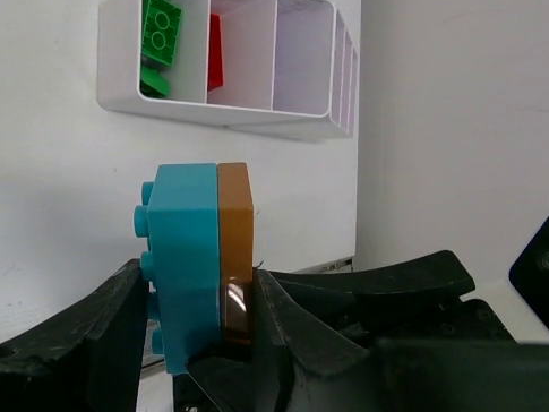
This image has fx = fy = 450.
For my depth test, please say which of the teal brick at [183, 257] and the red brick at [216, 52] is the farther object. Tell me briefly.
The red brick.
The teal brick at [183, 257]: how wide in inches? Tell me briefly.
Around 0.9 inches across.
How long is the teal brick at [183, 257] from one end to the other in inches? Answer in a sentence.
My estimate is 2.8 inches.
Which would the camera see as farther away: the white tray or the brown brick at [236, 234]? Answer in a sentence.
The white tray is the farther one.
